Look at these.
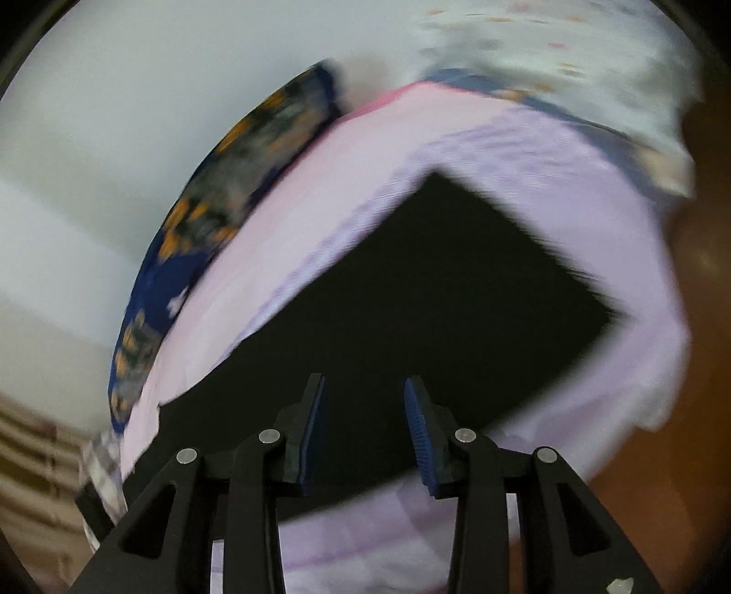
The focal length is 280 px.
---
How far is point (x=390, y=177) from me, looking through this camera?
10.5 in

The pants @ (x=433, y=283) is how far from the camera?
7.2 in

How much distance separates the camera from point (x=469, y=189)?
7.7 in

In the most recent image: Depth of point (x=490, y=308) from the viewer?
6.0 in

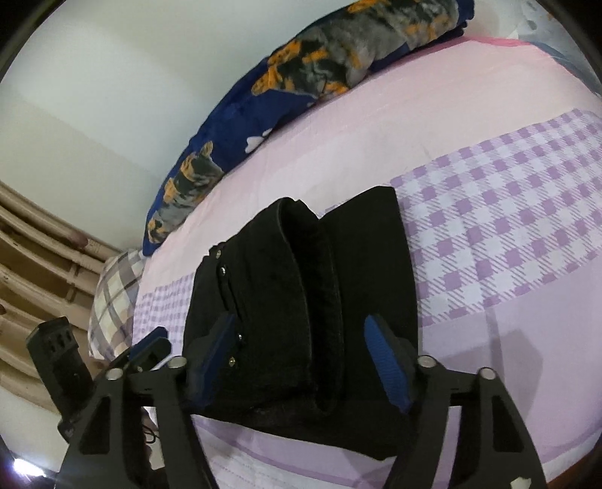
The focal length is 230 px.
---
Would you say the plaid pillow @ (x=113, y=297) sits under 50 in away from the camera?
yep

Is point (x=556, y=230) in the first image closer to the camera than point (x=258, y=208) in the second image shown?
yep

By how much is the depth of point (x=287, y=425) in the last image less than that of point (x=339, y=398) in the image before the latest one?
1.9 in

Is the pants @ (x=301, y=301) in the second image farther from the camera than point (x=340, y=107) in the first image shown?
nope

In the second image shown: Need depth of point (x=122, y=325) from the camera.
24.8 in

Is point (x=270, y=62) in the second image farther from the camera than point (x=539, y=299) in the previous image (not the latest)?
yep

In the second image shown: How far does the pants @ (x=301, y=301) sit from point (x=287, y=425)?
4.0 in

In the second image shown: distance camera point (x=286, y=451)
6.1 in

